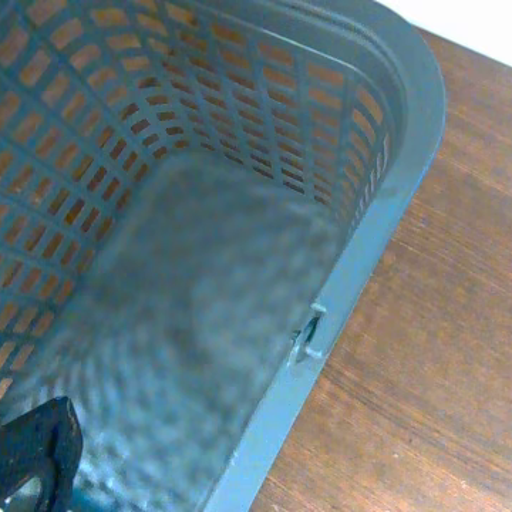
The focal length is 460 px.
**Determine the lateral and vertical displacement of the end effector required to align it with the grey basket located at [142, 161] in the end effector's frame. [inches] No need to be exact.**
7 to the left; 2 down

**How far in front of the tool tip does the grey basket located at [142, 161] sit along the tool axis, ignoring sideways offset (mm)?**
403

